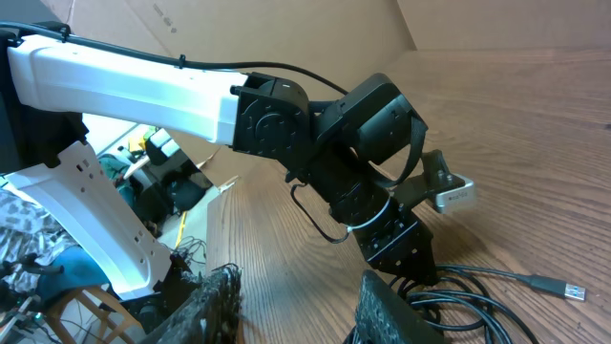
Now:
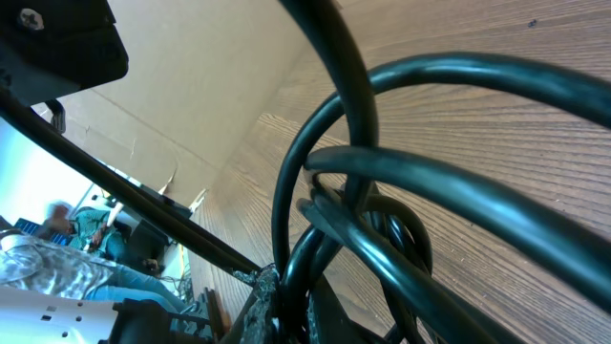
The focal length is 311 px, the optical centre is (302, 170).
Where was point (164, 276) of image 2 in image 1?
[160, 242]
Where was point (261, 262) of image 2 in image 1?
[282, 260]
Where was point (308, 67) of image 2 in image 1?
hidden
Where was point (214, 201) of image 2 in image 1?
[244, 189]
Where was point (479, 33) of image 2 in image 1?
[552, 119]
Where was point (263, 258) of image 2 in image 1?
[285, 258]
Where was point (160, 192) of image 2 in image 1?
[198, 166]
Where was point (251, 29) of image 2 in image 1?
[327, 44]
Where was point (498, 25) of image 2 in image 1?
[574, 117]
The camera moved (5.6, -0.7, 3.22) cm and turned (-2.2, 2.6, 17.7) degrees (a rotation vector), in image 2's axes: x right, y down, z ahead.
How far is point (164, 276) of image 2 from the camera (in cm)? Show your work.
Same point in image 1: (160, 242)
Lens distortion: small
With the camera's turn undone = (160, 242) rotated by (2.2, -2.6, -17.7) degrees = (172, 273)
Disparity in x = 172 - 164 = 8 px, too small to triangulate
Depth by eye ≈ 318.1 cm
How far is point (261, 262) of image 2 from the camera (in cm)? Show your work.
Same point in image 1: (282, 260)
Lens distortion: small
With the camera's turn undone = (282, 260) rotated by (2.2, -2.6, -17.7) degrees = (295, 251)
Disparity in x = 295 - 261 = 34 px
Pixels from centre = 295 - 302 = -7 px
Depth = (focal length * move right - pixels from centre * move ahead) / disparity = (311 * 5.6 - (-7) * 3.22) / 34 = (1741.6 - (-22.54)) / 34 = 1764.14 / 34 = 51.9 cm
